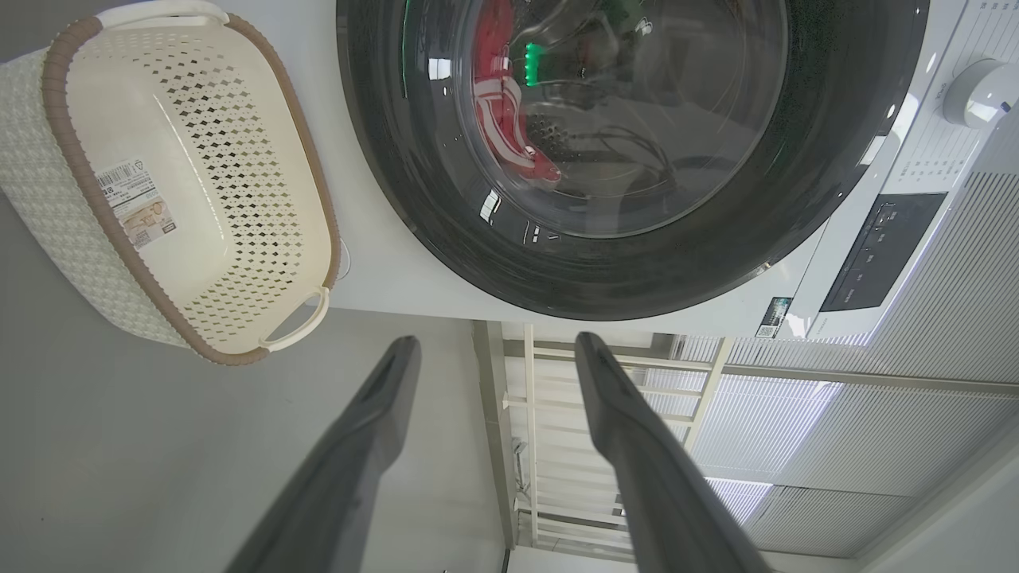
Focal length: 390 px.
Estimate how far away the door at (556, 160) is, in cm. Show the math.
True span ≈ 45.8 cm
Opposite edges: (367, 160), (860, 160)
Span in pixels = 860 - 367 = 493 px
Depth = focal length · true span / span in pixels = 390 · 45.8 / 493 = 36.2 cm
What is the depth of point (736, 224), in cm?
38.5
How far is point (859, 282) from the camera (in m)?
0.444
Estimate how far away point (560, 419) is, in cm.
214.2
